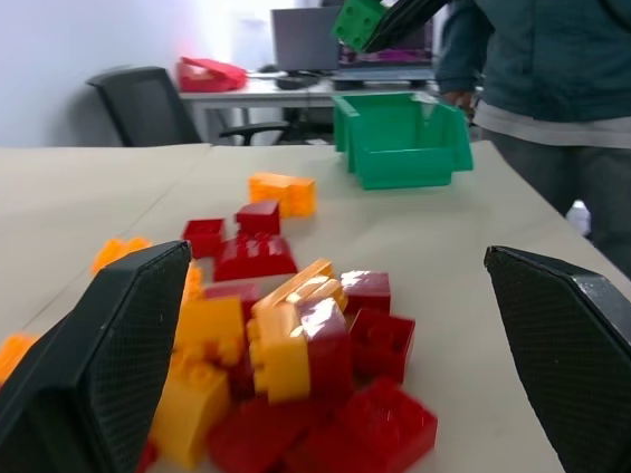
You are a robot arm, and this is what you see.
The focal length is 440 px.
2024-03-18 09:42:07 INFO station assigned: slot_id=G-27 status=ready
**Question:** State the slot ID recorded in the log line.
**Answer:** G-27

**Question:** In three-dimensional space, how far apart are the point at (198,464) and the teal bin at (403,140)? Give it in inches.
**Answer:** 23.0 inches.

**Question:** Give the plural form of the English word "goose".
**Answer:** Geese

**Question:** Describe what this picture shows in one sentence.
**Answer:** A pile of red and orange toy bricks lies on a pale table between two dark gripper fingers, with a green bin, a person and an office desk behind.

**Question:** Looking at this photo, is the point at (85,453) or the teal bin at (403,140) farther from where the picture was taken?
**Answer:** The teal bin at (403,140).

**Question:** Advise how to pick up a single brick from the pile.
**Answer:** Grip its opposite sides gently and lift straight up.

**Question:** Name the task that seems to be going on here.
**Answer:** Sorting toy bricks by colour, perhaps into a bin.

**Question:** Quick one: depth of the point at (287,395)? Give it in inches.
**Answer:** 8.1 inches.

